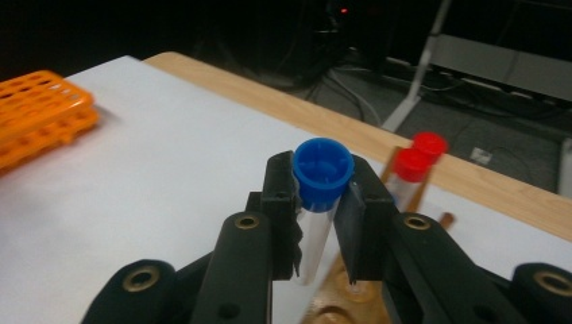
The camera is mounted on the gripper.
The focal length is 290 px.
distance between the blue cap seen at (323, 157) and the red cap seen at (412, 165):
10 centimetres
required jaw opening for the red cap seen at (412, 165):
2 centimetres
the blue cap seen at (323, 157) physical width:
2 centimetres
